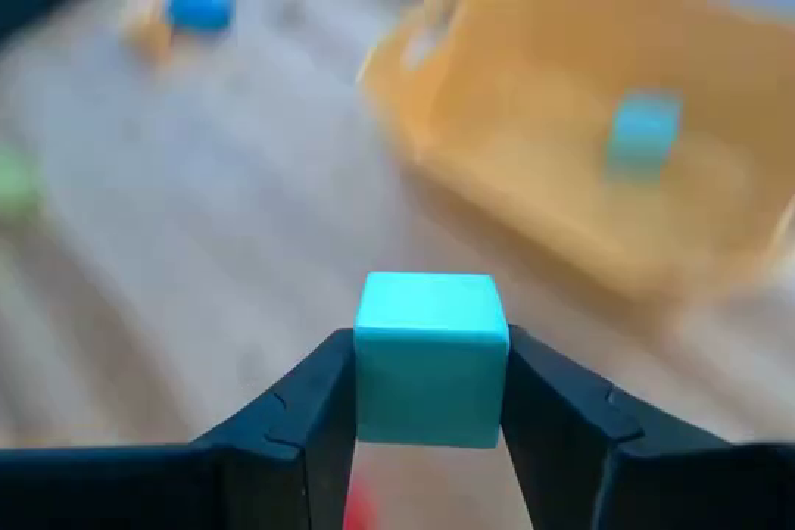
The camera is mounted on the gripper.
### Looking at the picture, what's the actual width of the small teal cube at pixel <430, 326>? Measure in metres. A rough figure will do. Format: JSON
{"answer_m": 0.03}

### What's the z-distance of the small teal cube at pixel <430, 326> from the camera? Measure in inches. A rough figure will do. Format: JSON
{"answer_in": 4}

